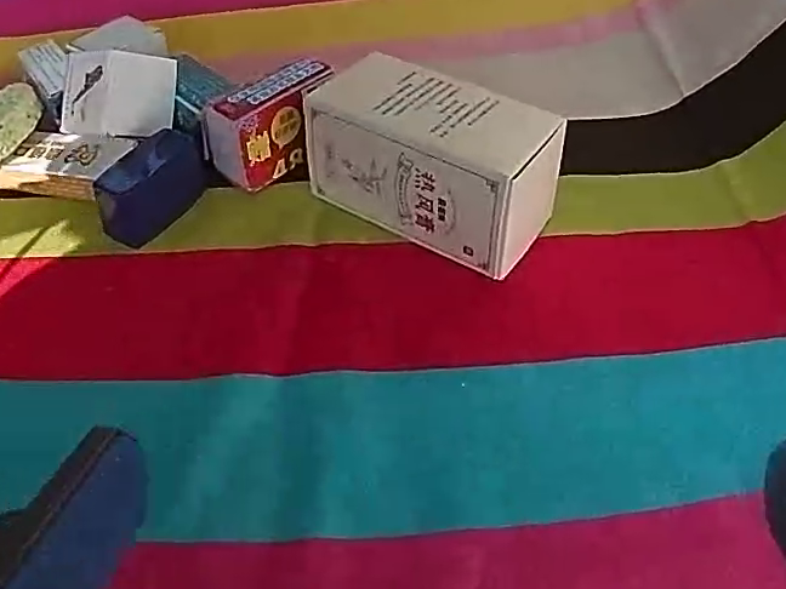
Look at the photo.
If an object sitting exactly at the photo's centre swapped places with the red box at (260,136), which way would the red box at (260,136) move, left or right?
Right.
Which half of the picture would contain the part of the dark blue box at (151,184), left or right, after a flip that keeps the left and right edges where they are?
Left.
